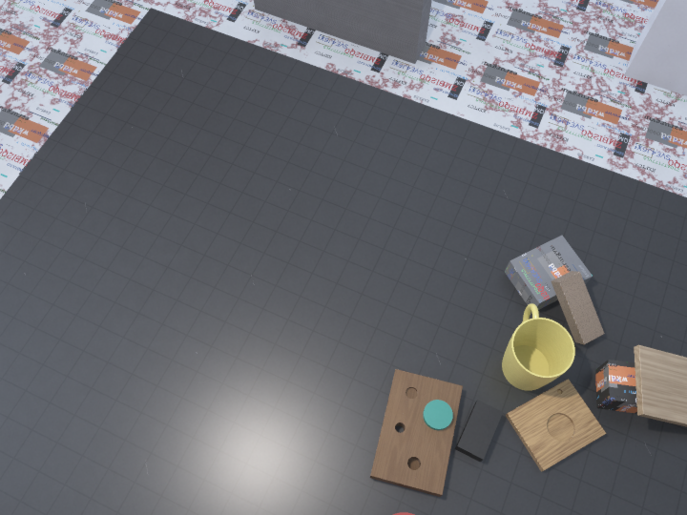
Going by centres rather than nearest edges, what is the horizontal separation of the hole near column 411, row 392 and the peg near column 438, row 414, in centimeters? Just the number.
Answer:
5.2
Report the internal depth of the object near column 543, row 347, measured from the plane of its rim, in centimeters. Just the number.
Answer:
10.4
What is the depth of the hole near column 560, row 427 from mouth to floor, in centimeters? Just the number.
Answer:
0.7
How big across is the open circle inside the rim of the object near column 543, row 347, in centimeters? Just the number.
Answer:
8.8
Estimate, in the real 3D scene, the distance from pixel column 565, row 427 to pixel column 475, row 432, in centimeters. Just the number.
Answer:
14.6
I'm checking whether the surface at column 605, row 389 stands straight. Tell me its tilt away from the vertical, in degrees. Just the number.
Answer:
2
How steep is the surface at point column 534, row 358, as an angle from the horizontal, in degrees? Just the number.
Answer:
0
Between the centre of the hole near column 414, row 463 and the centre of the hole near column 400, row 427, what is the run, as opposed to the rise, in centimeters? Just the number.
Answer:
5.6
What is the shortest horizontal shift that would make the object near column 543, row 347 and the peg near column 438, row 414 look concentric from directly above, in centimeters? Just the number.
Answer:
17.3
